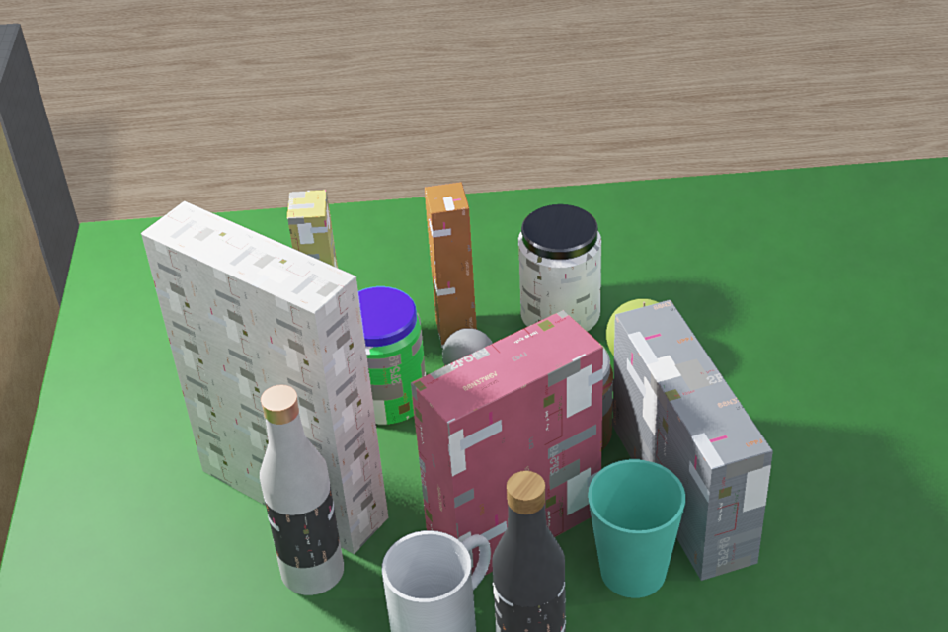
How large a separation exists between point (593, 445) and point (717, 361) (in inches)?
10.88

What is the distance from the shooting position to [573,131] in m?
3.136

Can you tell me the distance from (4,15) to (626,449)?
273.0 cm

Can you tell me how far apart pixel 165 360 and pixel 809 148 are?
72.92 inches

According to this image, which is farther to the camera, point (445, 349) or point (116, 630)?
point (445, 349)

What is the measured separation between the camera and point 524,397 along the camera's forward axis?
122.2cm

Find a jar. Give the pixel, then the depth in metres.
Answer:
(560, 265), 1.505 metres

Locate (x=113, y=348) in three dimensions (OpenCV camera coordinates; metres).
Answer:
(-0.406, 0.036, 1.604)

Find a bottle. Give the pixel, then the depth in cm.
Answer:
(528,563), 114.7 cm

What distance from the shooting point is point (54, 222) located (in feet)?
7.972

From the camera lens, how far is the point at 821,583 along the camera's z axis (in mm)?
1317

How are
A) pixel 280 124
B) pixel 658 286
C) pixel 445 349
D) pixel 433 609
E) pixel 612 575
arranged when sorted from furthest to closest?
pixel 280 124 → pixel 658 286 → pixel 445 349 → pixel 612 575 → pixel 433 609

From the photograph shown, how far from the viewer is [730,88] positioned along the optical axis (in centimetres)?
323.5

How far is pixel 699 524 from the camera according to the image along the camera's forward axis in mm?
1289

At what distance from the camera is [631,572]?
128.2 centimetres

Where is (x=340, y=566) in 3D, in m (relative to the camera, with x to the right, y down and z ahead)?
(-0.126, 0.235, 1.340)

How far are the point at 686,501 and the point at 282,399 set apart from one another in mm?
384

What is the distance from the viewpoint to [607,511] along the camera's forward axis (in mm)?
1316

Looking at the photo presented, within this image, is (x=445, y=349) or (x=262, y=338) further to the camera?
(x=445, y=349)
